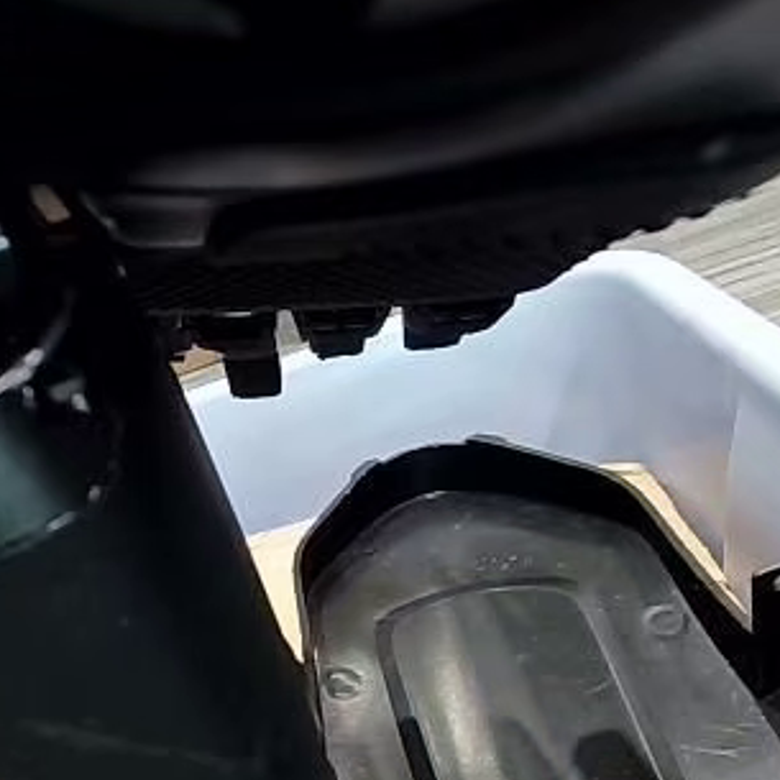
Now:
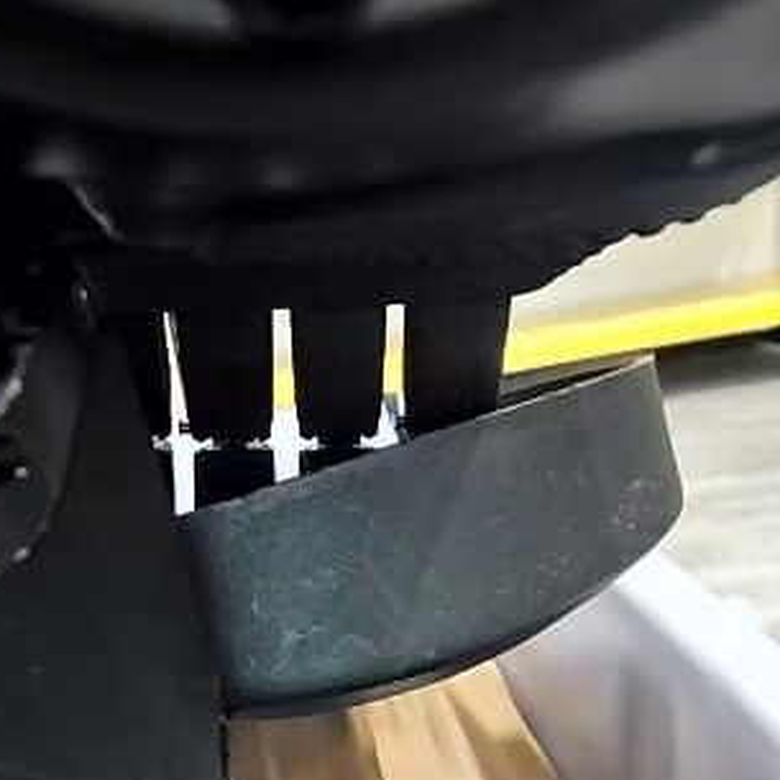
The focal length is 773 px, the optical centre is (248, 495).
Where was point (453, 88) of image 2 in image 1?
on the gripper
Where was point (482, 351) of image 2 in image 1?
moved
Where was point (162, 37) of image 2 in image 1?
on the gripper
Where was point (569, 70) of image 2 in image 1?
on the gripper
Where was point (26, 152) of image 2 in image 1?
on the gripper
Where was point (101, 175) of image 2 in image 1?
on the gripper
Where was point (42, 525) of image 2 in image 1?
on the gripper
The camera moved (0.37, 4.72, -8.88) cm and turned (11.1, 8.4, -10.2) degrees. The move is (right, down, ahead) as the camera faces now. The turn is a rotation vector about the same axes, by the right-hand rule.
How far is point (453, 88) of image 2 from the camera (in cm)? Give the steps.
In image 1: it moves with the camera, so can't triangulate
Depth ≈ 4.8 cm
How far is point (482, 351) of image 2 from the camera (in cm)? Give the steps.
In image 1: it moved, so can't triangulate
Depth ≈ 10.1 cm
